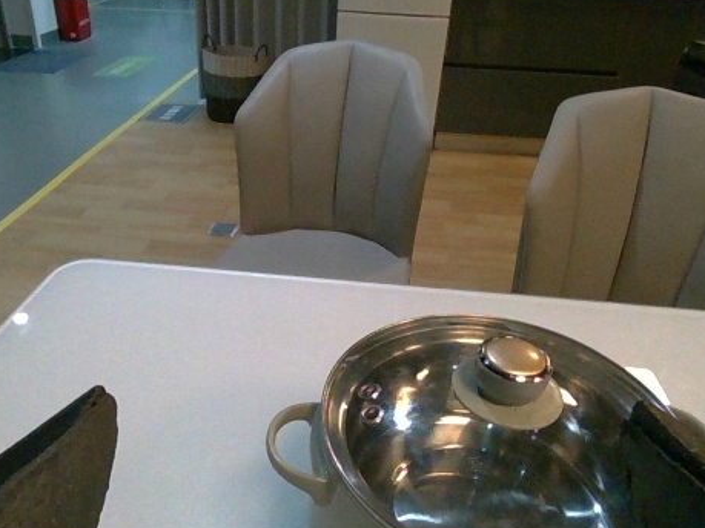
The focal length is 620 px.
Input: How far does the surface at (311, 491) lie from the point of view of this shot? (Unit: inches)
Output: About 15.0 inches.
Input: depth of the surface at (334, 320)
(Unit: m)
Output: Maybe 0.751 metres.
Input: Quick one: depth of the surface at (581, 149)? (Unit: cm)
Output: Approximately 105.6 centimetres.
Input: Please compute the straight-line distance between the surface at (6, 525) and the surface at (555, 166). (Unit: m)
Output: Approximately 1.074 metres.
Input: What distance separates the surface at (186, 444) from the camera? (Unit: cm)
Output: 55.0 centimetres or so.
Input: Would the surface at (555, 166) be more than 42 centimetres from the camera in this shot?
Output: Yes.
